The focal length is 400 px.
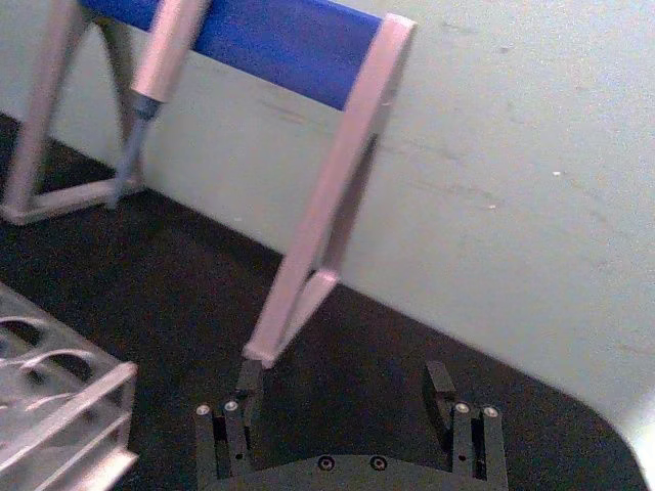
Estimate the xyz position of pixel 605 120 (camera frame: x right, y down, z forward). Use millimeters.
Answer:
(243, -109, 346)

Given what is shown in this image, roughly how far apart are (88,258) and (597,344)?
1.688ft

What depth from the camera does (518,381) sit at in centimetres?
43.0

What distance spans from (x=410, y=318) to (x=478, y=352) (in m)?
0.083

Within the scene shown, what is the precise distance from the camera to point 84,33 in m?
0.357

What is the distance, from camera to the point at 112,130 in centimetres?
53.5

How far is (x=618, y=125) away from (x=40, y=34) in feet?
2.212

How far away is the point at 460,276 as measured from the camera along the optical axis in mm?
437

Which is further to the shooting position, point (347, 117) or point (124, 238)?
point (124, 238)

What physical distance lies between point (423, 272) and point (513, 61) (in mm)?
222

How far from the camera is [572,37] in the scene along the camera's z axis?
0.333m

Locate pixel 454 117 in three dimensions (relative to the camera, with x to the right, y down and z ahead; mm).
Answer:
(124, -123, 383)

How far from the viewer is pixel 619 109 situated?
1.116ft

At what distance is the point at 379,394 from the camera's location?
0.348 meters

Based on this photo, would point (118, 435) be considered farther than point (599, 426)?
No

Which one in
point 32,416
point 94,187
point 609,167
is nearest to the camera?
point 32,416

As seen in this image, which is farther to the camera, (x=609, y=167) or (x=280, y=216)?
(x=280, y=216)

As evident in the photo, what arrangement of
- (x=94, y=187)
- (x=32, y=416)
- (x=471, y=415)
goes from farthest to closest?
1. (x=94, y=187)
2. (x=32, y=416)
3. (x=471, y=415)

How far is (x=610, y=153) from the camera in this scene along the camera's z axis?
0.353 m

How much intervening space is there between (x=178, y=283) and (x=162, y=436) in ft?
0.524

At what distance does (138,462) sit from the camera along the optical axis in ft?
0.785

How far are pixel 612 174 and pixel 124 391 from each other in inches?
16.39

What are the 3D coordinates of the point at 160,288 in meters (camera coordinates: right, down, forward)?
(-0.153, 0.040, 0.372)
